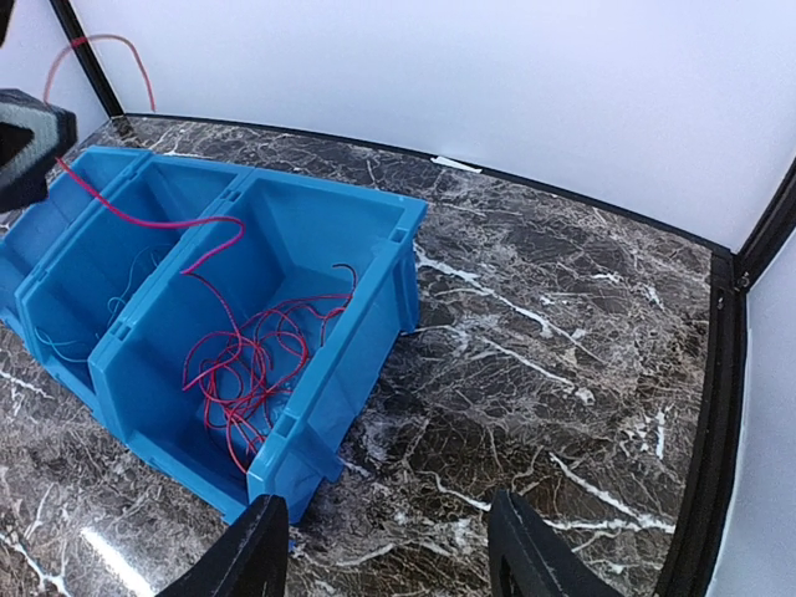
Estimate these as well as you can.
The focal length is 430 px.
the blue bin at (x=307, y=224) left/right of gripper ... left
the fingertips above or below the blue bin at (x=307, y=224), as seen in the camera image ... below
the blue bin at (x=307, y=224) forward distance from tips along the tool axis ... 27.6 cm
